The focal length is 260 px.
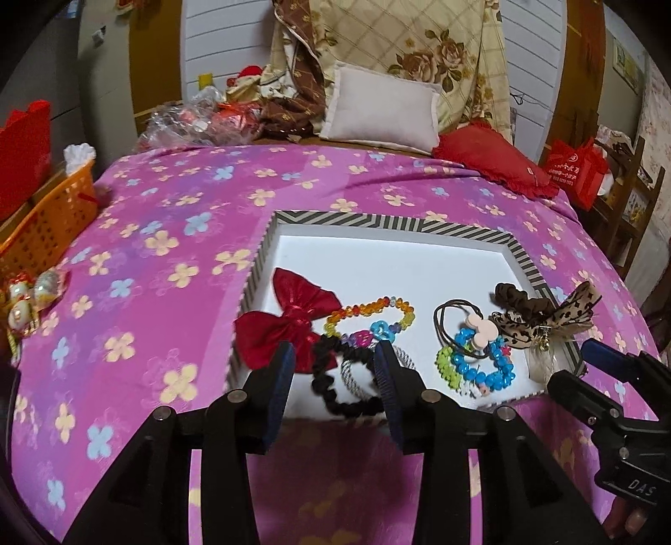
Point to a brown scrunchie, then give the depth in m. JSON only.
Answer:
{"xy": [520, 299], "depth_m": 0.221}

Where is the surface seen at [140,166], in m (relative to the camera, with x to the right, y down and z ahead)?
(-0.523, -0.307, 0.490)

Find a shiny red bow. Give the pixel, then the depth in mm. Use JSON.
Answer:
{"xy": [294, 325], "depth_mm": 199}

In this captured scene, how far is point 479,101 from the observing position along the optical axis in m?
0.686

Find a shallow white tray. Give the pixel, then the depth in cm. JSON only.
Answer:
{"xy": [378, 219], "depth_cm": 29.8}

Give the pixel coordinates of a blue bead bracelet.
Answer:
(482,365)

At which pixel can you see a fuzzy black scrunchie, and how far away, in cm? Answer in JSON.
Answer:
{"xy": [340, 386], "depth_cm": 18.6}

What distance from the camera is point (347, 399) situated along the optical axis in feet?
0.585

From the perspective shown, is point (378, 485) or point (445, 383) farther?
point (445, 383)

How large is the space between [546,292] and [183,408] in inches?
15.36

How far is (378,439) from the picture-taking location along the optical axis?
16.0 centimetres

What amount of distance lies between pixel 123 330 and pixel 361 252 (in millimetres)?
284

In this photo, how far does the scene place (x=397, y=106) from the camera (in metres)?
0.721

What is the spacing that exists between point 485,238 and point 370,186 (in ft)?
0.713

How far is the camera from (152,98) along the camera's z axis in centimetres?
76.1

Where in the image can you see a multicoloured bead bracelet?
(369, 319)

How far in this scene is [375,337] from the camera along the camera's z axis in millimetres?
215

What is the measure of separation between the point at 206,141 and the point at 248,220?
552 millimetres

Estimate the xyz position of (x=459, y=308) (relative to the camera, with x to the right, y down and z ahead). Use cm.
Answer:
(13.0, 2.9, 24.9)

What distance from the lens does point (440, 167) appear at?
49.1 centimetres

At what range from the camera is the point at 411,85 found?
735 mm

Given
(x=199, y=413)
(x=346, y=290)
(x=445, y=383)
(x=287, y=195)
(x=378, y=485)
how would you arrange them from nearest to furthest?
(x=199, y=413) < (x=378, y=485) < (x=445, y=383) < (x=346, y=290) < (x=287, y=195)
